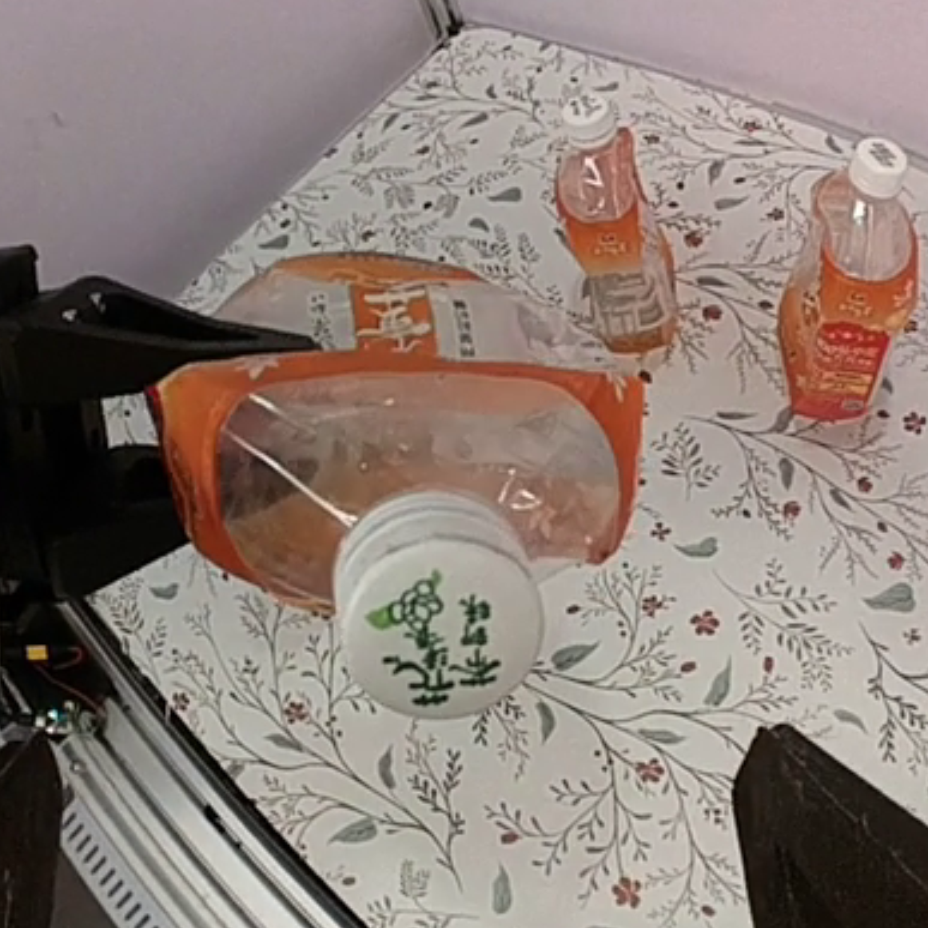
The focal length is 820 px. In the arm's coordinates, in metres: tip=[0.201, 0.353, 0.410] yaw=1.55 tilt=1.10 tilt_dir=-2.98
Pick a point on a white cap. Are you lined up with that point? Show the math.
White cap: at (440, 605)
Where the gripper would land, going straight down: (629, 848)
Offset right in the image ≈ 0.006 m (measured parallel to the ground, though from here the point appears left of the landing spot)
Offset up in the image ≈ 0.024 m
Image right, in the arm's axes = (cos(yaw), sin(yaw)) = (cos(1.55), sin(1.55)) = (0.021, 1.000)
Image up, in the arm's axes = (-sin(yaw), cos(yaw)) = (-1.000, 0.021)
Move = offset right · image right + offset up · image up = 0.006 · (0.021, 1.000) + 0.024 · (-1.000, 0.021) = (-0.024, 0.007) m
New position = tip + move = (0.201, 0.353) + (-0.024, 0.007) = (0.177, 0.360) m
Length of the move = √((-0.024)² + 0.007²) = 0.025 m
Lined up (within 0.02 m)? 0.025 ≥ 0.02, so no
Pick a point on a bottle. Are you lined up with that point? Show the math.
Bottle: at (615, 238)
Where the gripper would land, going straight down: (629, 848)
Offset right in the image ≈ 0.052 m
Offset up in the image ≈ 0.325 m
Image right, in the arm's axes = (cos(yaw), sin(yaw)) = (cos(1.55), sin(1.55)) = (0.021, 1.000)
Image up, in the arm's axes = (-sin(yaw), cos(yaw)) = (-1.000, 0.021)
Move = offset right · image right + offset up · image up = 0.052 · (0.021, 1.000) + 0.325 · (-1.000, 0.021) = (-0.324, 0.059) m
New position = tip + move = (0.201, 0.353) + (-0.324, 0.059) = (-0.123, 0.412) m
Length of the move = √((-0.324)² + 0.059²) = 0.329 m
Lined up (within 0.02 m)? 0.329 ≥ 0.02, so no
